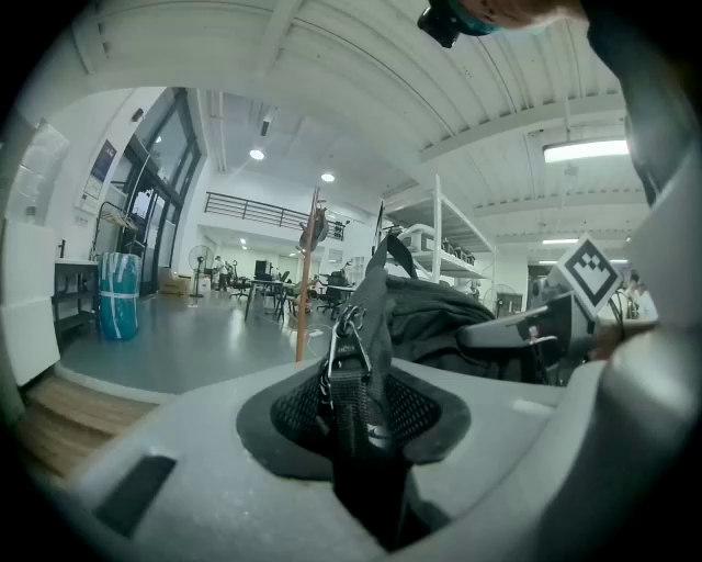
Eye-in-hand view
What's the distance from my viewpoint to the black webbing strap near x=348, y=409 (m)? Return JSON. Answer: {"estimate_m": 0.07}
Compared with point x=375, y=165, is point x=420, y=157 closer to the camera? Return JSON. Answer: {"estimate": true}
Need the closer of point x=197, y=243 and point x=357, y=394 to the camera. Return JSON. Answer: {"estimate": "point x=357, y=394"}
From this vantage point, how far off is point x=259, y=262 (m)? Return JSON. Answer: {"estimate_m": 4.41}
Say the depth of point x=238, y=197. [m] Return JSON. Answer: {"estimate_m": 4.98}
How far does point x=270, y=173 lie from the point of view of this shot (m)? Return JSON. Answer: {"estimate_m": 5.49}
